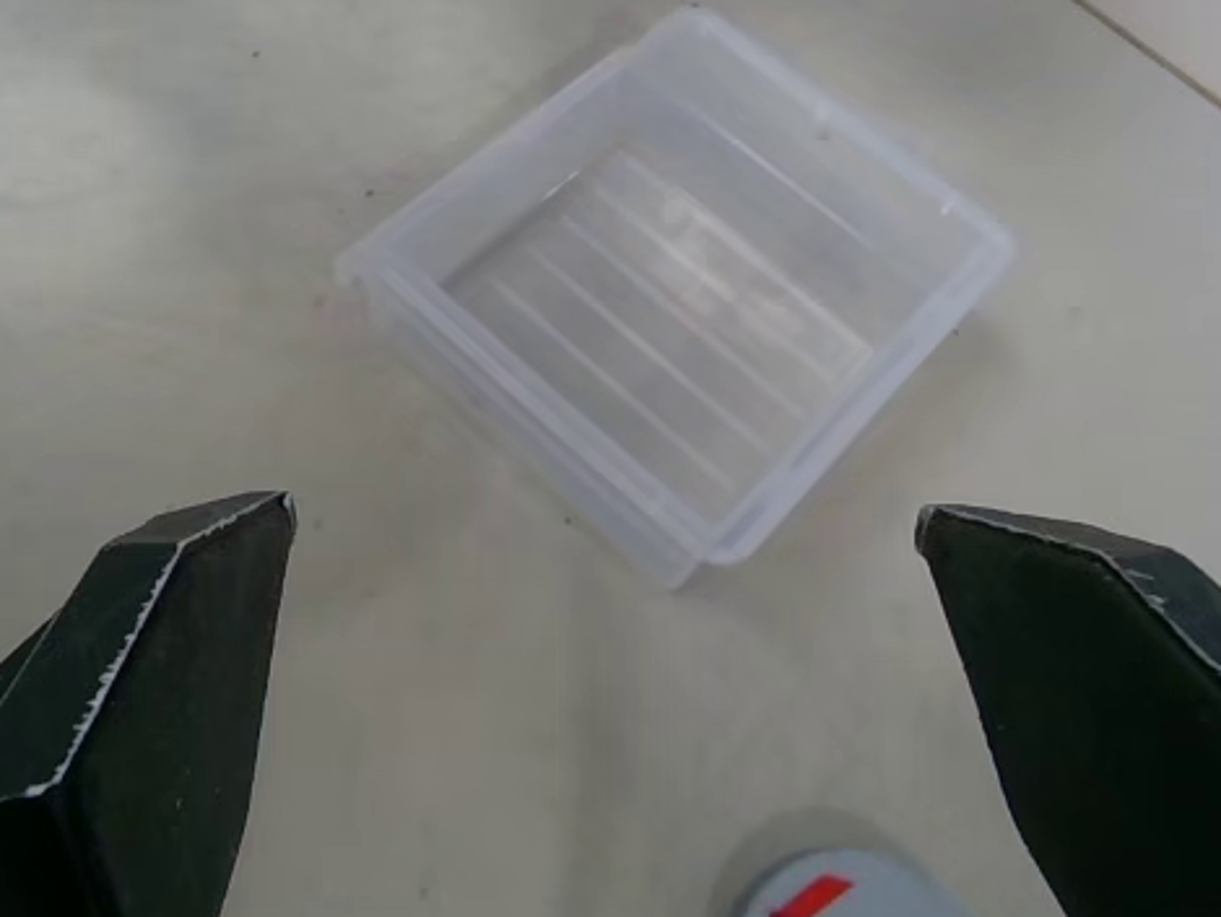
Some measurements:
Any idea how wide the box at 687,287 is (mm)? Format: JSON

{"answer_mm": 111}

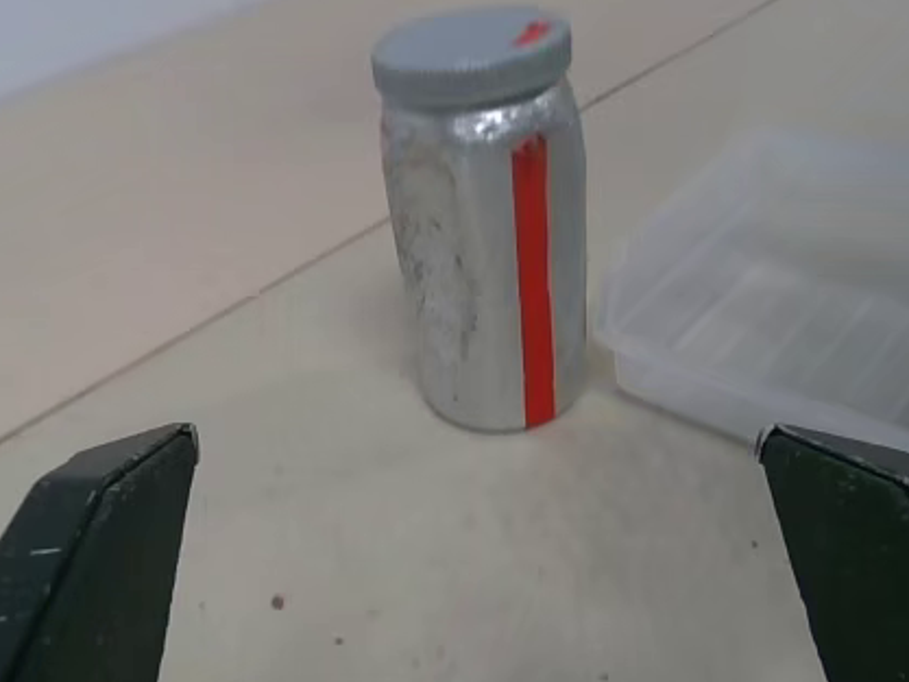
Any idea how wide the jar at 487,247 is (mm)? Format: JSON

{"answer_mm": 50}

